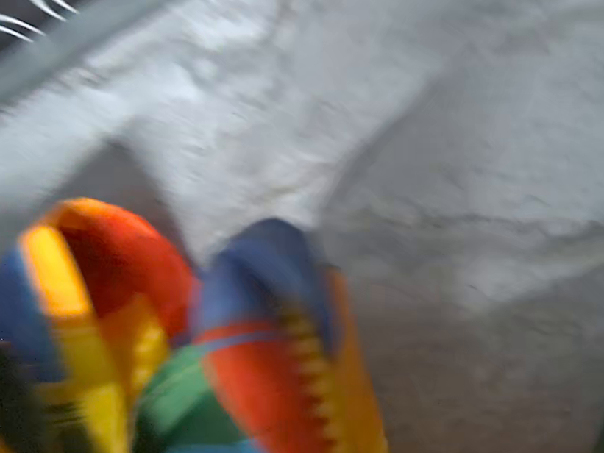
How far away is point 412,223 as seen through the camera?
156mm

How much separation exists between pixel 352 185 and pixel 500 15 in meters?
0.07

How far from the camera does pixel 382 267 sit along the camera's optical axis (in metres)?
0.16

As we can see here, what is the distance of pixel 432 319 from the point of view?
151mm

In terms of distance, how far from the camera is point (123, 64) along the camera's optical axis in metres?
0.22

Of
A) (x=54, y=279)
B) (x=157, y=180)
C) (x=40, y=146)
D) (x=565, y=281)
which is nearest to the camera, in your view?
(x=565, y=281)

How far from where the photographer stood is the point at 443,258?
151mm

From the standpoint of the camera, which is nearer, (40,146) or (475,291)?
(475,291)

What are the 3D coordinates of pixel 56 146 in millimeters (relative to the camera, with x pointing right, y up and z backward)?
(-103, 31, -231)

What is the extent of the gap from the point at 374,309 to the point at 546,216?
60 mm

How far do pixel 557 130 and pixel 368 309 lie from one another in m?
0.08

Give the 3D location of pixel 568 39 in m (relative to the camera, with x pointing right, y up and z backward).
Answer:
(0.078, 0.051, -0.138)

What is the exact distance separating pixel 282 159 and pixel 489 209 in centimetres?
7.4

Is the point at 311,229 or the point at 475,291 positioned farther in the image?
the point at 311,229

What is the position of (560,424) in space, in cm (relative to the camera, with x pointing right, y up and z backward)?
(7.5, -5.4, -13.1)

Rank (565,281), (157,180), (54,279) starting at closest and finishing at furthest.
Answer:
(565,281), (54,279), (157,180)

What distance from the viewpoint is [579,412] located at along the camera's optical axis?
129 millimetres

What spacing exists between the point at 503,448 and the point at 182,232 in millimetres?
135

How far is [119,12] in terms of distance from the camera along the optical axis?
0.754 ft

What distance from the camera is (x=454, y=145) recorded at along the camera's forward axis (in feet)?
0.50

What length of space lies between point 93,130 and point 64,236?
0.06 m

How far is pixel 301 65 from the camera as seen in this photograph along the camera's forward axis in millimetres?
179

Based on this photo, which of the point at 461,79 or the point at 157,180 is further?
the point at 157,180
